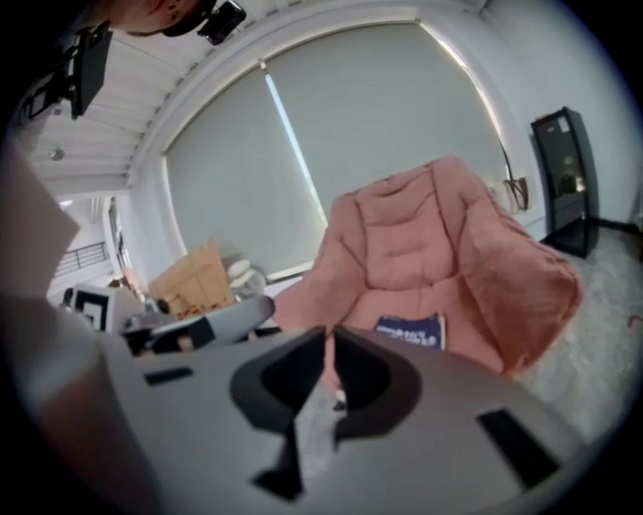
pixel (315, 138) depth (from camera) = 36.0 in.
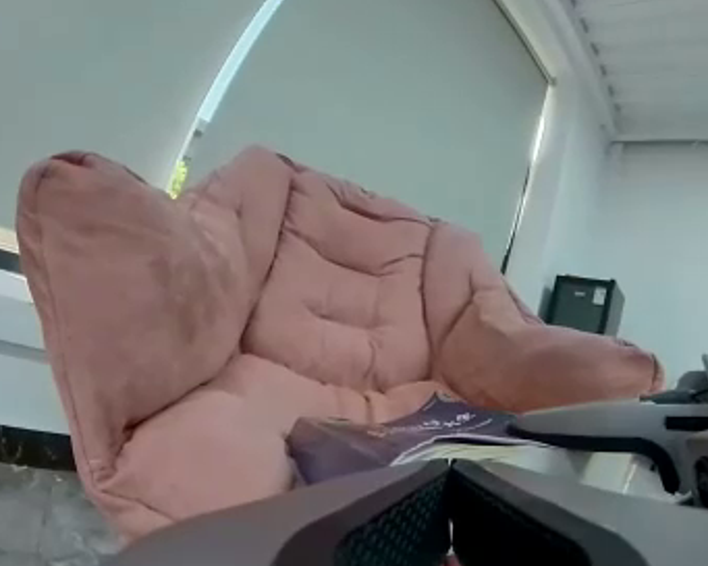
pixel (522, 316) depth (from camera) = 20.2 in.
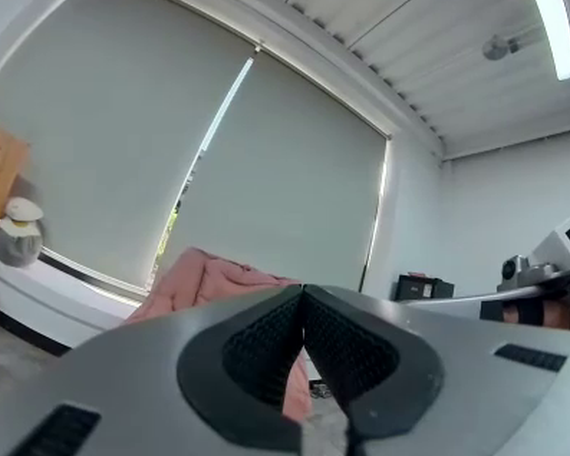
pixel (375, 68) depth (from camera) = 64.2 in.
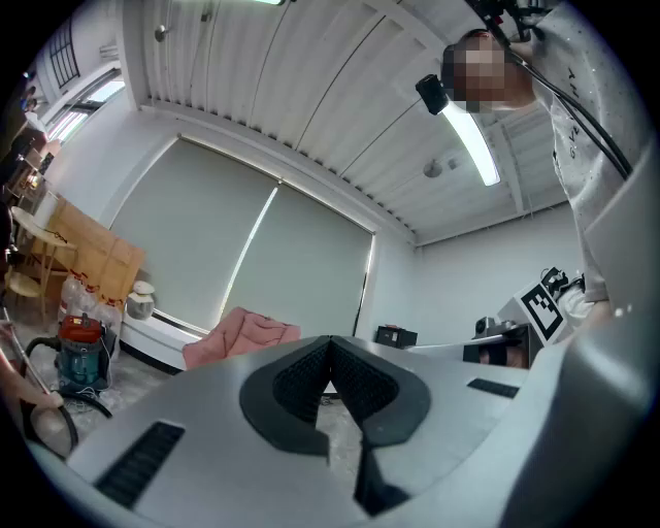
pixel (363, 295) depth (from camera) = 89.1 in.
